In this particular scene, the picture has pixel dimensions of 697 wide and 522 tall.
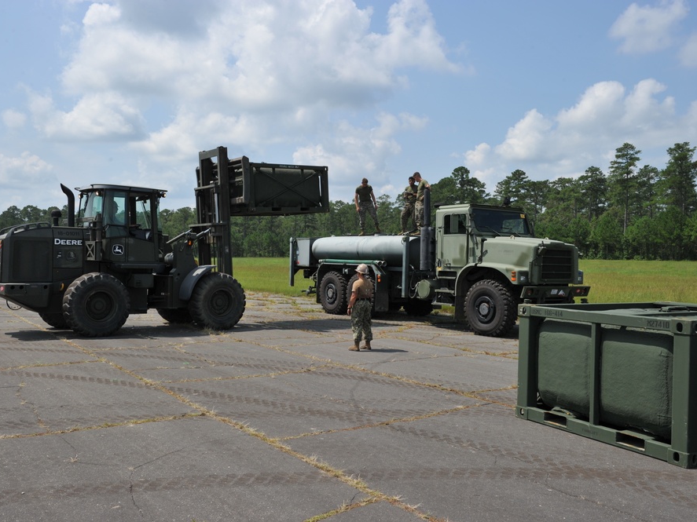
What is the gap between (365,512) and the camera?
4.21 m

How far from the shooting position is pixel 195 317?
1401 cm

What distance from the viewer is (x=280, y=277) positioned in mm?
41501

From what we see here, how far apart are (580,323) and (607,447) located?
1.12 meters

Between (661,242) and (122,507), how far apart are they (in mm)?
85037

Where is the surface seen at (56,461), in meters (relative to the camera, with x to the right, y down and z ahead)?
(-2.33, 1.60, 5.14)

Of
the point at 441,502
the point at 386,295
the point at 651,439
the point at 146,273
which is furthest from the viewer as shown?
the point at 386,295

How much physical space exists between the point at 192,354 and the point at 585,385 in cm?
675

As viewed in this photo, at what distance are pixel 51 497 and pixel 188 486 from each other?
91cm

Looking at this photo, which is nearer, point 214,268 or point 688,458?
point 688,458

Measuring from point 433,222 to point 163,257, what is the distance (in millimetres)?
6526

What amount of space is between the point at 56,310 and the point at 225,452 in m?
9.04

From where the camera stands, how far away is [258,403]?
719cm

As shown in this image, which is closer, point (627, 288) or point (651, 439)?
point (651, 439)

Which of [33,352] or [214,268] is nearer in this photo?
[33,352]

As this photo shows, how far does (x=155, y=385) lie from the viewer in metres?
8.10

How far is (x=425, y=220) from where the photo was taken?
1563 cm

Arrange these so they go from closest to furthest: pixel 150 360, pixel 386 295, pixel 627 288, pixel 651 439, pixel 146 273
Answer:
1. pixel 651 439
2. pixel 150 360
3. pixel 146 273
4. pixel 386 295
5. pixel 627 288

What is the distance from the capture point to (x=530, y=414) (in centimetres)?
659

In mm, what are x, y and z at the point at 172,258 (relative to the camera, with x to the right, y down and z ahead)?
(-3921, -53, 14395)

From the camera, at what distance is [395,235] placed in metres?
16.8

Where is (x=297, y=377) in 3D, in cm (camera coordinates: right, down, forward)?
(-70, 158, 883)

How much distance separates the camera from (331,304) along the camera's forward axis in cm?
1857
